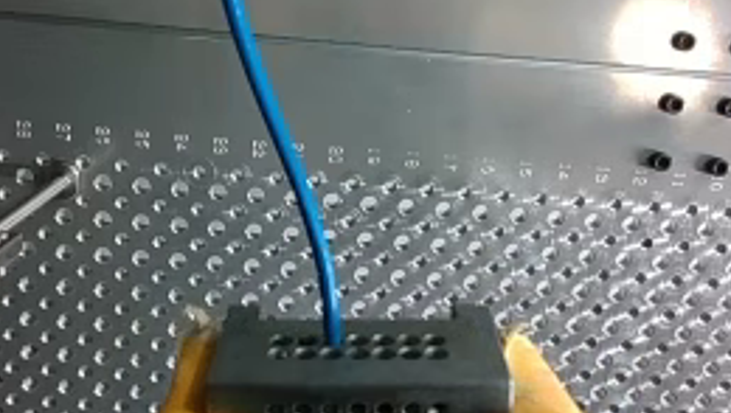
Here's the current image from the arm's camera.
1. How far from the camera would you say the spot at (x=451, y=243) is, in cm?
45.5 centimetres
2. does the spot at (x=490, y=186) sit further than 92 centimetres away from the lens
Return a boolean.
false
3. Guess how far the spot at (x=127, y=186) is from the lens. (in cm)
44.1 centimetres
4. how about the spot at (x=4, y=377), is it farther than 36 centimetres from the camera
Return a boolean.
true
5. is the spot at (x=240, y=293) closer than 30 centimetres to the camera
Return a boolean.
false
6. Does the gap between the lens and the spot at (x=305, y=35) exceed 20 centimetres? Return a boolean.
true
